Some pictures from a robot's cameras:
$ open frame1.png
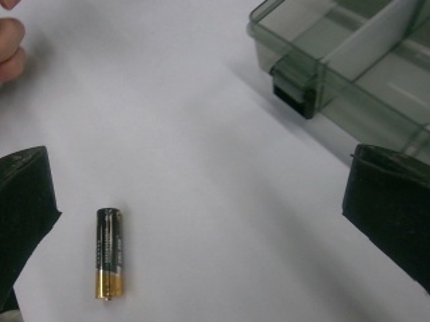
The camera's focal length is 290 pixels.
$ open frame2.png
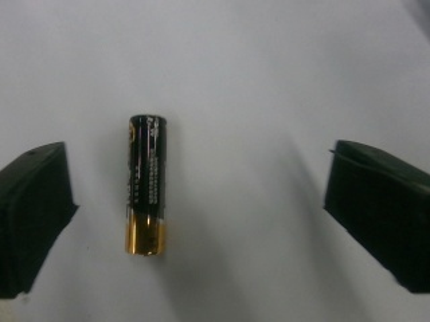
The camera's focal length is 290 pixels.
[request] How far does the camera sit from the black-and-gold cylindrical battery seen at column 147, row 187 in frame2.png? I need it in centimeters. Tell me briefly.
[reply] Looks like 10.3 centimetres.
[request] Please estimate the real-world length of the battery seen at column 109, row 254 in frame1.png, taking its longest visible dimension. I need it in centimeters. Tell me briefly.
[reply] My estimate is 4.9 centimetres.
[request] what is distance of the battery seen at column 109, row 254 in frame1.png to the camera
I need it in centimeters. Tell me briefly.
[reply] Looks like 16.2 centimetres.
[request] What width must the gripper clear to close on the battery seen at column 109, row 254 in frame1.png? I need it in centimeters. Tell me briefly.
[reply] Something like 1.4 centimetres.
